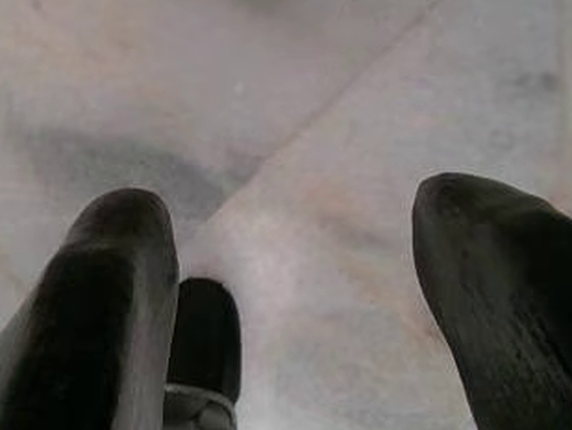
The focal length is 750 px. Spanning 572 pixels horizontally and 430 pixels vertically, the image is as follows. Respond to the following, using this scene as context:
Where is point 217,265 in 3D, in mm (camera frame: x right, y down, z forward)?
(-59, 42, 638)

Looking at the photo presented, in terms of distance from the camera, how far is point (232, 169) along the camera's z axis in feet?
2.100

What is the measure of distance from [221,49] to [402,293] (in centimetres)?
26.1

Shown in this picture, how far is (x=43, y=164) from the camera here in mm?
625

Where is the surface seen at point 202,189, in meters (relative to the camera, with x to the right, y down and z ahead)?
(-0.072, -0.022, 0.638)

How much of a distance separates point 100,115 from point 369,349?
302 millimetres

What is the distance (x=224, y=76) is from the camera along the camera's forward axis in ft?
2.101

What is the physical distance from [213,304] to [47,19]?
0.940ft

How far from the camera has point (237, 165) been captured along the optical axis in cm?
64.1

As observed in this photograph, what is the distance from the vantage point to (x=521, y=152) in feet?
2.181

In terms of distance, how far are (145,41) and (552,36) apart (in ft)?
1.184

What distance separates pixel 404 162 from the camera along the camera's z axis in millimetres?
655

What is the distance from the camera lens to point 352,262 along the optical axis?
64.9 cm

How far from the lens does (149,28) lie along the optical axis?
634 mm

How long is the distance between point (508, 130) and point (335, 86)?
0.509ft

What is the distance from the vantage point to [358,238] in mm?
650

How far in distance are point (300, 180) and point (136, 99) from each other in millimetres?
159

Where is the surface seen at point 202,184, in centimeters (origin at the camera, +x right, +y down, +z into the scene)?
(-7.2, -2.7, 63.8)
